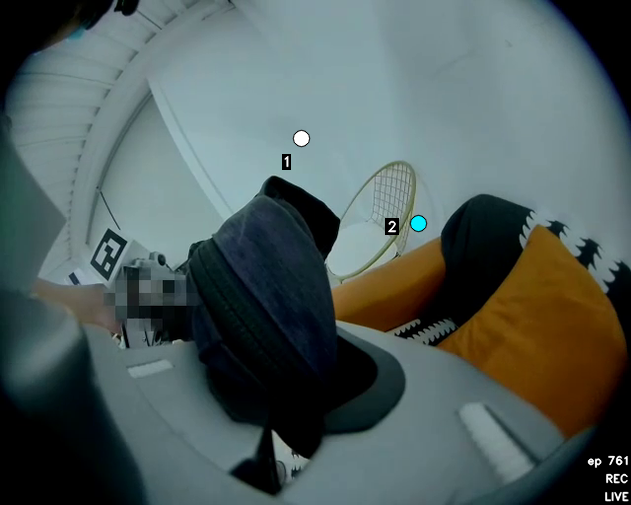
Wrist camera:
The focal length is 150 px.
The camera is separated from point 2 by 51 centimeters.
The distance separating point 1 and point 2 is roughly 92 centimeters.
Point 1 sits 90 centimeters from the camera.
